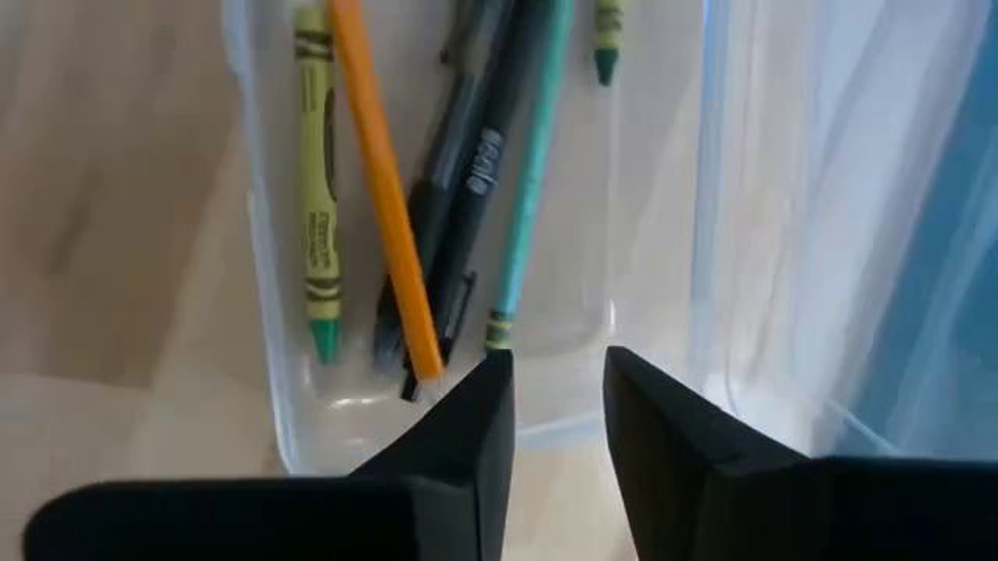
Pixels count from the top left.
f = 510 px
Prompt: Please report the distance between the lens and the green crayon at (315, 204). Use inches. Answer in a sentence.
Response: It's about 5.1 inches away.

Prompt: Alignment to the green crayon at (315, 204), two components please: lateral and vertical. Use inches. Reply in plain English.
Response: 2.4 inches to the left and 1.1 inches up, then it's aligned.

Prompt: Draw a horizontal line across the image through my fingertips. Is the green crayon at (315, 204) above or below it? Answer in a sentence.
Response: In the image, the green crayon at (315, 204) is above the fingertips.

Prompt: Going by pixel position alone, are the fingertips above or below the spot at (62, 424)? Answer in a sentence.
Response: In the 2D image, the fingertips are above the spot at (62, 424).

